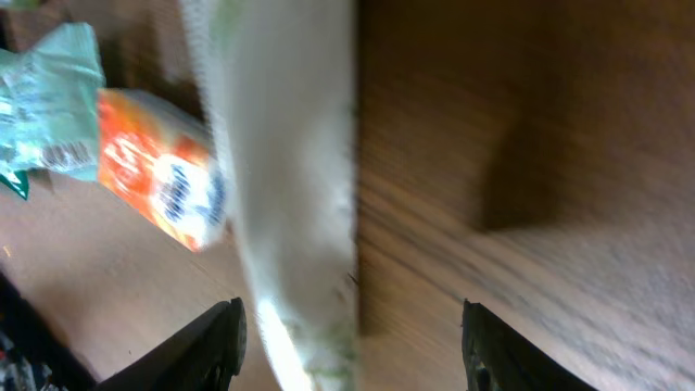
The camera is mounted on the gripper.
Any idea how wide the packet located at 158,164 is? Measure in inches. about 2.0 inches
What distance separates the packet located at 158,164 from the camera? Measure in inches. about 6.0 inches
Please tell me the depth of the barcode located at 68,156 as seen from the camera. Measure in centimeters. about 18.2 centimeters
